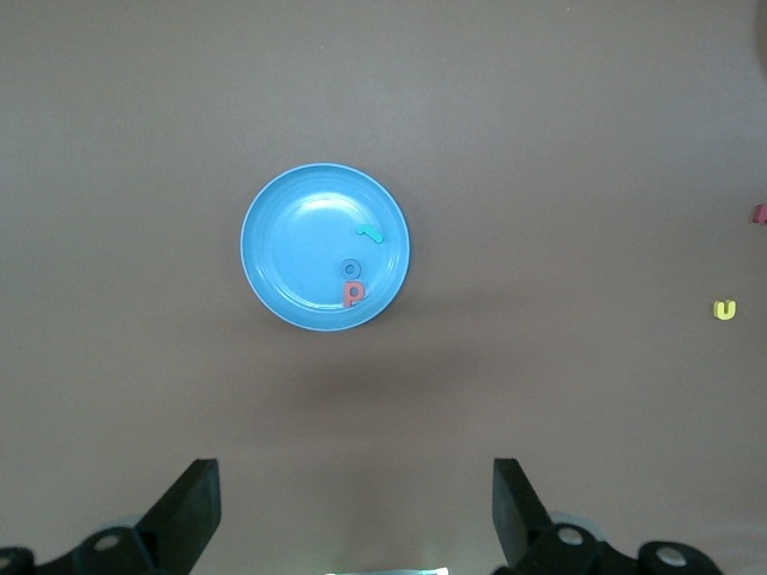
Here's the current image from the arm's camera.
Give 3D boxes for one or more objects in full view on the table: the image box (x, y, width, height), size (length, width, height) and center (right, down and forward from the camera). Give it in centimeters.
- blue plate: [241, 163, 169, 168]; [19.3, 19.1, 2.0]; [-7.0, -4.7, 55.9] cm

